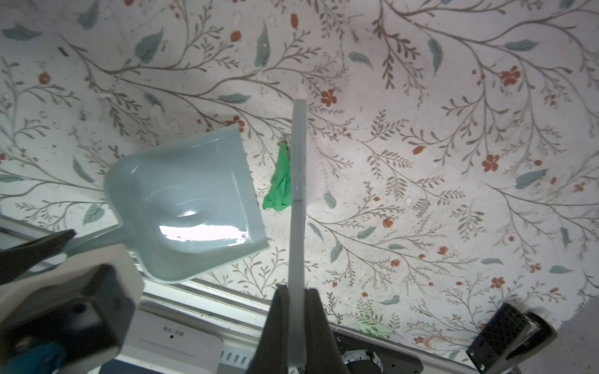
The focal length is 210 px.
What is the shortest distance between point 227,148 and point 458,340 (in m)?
0.41

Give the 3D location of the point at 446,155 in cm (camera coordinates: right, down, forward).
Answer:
(15.0, -2.5, 21.1)

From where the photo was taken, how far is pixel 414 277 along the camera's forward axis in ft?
0.87

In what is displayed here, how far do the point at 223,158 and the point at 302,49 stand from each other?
0.383 feet

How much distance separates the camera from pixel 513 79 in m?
0.19

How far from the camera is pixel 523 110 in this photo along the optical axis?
7.77 inches

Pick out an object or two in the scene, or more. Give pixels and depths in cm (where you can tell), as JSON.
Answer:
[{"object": "brush", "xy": [298, 194]}, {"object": "table", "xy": [421, 129], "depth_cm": 20.1}, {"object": "green paper scrap", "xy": [278, 181], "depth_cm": 21.2}]

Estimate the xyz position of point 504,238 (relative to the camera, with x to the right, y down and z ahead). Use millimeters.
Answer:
(244, 63, 247)

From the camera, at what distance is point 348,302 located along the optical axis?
277 millimetres

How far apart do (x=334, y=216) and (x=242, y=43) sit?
0.583 ft

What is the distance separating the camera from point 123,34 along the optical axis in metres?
0.17

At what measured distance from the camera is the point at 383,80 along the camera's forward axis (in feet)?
0.61

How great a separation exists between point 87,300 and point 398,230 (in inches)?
9.98

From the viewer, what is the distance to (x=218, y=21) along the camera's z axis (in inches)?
6.64

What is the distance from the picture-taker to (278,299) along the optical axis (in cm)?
8.2

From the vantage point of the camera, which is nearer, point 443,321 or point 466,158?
point 466,158

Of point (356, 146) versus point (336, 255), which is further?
point (336, 255)

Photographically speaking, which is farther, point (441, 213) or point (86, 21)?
point (441, 213)
